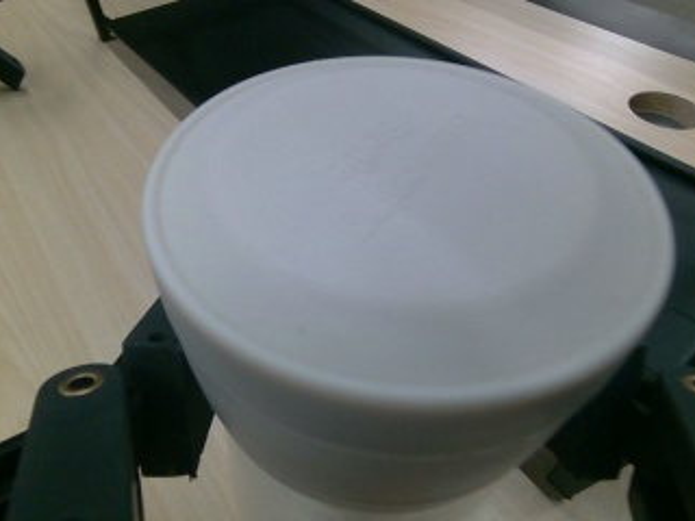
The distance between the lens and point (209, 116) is 7.2 cm.
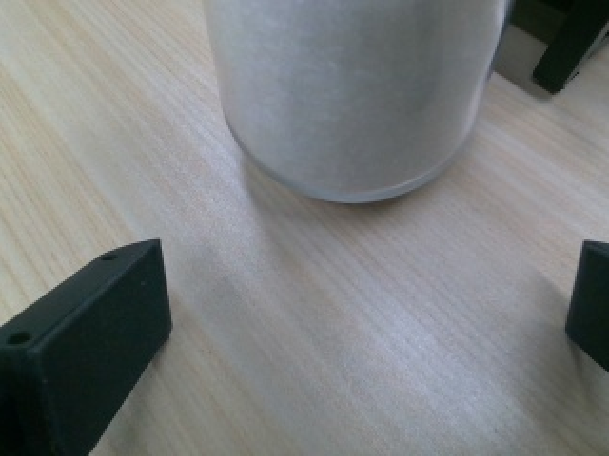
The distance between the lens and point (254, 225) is 13.5 cm.
